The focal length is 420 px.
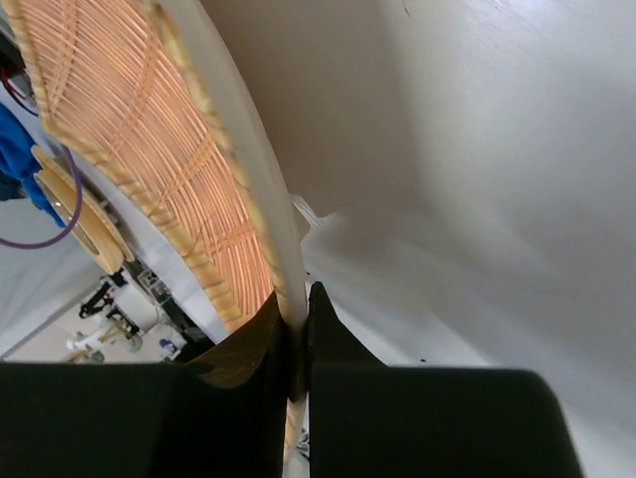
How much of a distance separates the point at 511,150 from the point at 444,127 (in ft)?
0.052

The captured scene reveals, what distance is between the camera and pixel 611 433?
0.126m

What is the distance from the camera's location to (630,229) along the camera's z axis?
3.12 inches

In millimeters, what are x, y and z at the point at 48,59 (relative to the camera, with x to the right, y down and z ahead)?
(-128, -86, 196)

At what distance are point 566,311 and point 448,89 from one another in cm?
6.4

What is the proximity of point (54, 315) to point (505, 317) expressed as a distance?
3079 mm

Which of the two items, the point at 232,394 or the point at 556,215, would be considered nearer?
the point at 232,394

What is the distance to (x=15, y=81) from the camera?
0.408 m

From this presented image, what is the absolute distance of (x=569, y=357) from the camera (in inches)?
4.57

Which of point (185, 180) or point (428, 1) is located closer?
point (428, 1)

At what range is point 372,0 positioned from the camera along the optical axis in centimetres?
8.6

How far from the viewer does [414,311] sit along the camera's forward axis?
0.163m

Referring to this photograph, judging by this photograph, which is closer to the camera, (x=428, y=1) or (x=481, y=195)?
(x=428, y=1)

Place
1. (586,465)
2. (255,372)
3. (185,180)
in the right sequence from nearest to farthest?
(255,372), (586,465), (185,180)

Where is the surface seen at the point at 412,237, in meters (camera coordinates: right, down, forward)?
(0.030, 0.000, 0.132)

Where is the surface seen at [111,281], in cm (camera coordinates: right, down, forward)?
(-124.5, 25.6, 250.4)

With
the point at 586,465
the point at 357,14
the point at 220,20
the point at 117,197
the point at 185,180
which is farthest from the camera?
the point at 117,197

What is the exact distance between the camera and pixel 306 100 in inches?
4.86

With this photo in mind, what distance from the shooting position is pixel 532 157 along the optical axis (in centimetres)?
8.4

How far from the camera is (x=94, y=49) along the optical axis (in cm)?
18.0

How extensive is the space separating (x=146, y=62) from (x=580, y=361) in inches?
7.30

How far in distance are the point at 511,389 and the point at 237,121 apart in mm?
71

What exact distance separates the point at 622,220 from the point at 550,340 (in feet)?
0.165
